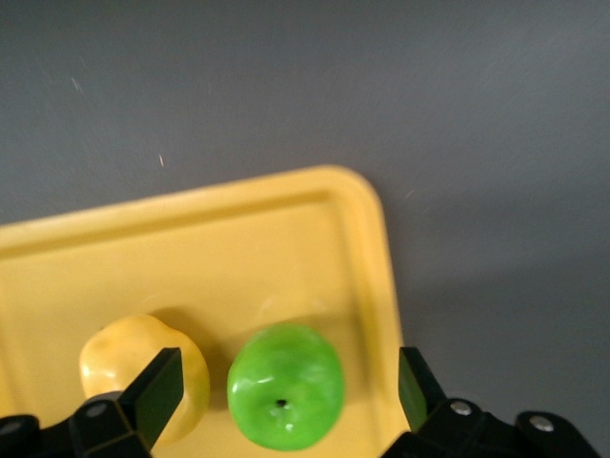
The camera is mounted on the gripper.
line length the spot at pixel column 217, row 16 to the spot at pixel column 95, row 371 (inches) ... 9.6
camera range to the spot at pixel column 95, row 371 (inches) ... 8.8
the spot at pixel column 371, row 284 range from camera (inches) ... 10.0
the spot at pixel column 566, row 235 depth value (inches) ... 10.7
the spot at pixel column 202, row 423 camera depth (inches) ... 11.4
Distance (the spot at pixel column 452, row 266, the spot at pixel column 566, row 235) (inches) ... 3.5
